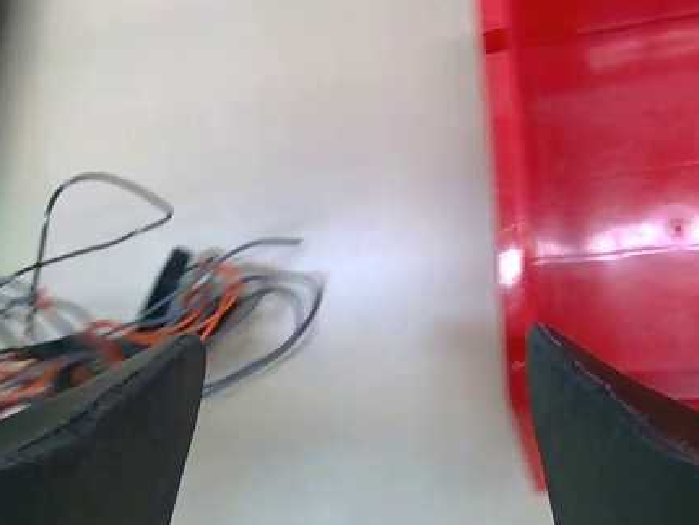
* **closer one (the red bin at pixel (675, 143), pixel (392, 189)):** the red bin at pixel (675, 143)
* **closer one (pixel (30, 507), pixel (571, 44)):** pixel (30, 507)
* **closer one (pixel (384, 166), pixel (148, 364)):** pixel (148, 364)
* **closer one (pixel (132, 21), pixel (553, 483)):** pixel (553, 483)
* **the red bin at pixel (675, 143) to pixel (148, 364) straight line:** 201 millimetres
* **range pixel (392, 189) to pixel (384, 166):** 10 millimetres
